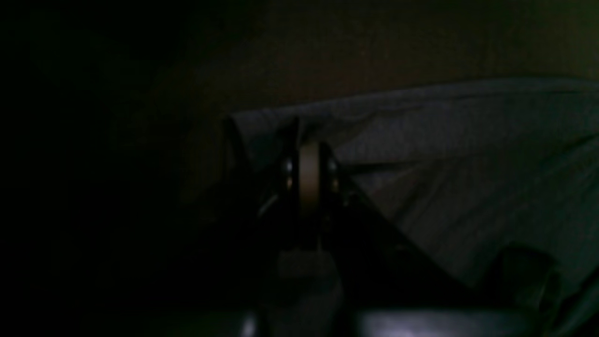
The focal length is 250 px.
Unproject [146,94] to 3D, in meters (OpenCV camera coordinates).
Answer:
(-0.081, -0.039, 0.130)

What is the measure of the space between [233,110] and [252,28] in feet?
0.146

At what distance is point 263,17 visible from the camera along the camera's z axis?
0.134 meters

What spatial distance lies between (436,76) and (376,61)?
0.040 meters

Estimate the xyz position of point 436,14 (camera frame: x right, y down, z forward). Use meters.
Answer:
(0.079, -0.094, 0.152)

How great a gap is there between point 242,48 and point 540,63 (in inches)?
7.75

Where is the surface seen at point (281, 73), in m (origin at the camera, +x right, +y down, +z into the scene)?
(-0.012, -0.053, 0.139)

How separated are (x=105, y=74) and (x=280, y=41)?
0.090 metres

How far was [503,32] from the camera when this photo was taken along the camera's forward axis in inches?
6.37

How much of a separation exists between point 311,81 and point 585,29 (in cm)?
20.3

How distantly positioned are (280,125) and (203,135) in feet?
0.137

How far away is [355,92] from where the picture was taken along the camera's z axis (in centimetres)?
14.7

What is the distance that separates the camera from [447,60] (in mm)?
157

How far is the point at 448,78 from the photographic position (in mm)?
158

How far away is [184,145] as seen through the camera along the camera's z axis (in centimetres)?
13.6

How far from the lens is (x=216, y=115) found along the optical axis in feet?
0.448

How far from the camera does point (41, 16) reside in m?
0.118

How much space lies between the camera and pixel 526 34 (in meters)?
0.165
